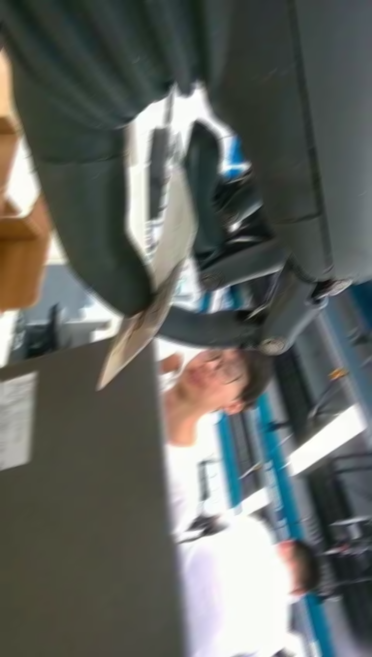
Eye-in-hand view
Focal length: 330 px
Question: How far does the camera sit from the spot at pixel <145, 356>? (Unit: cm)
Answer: 22.1 centimetres.

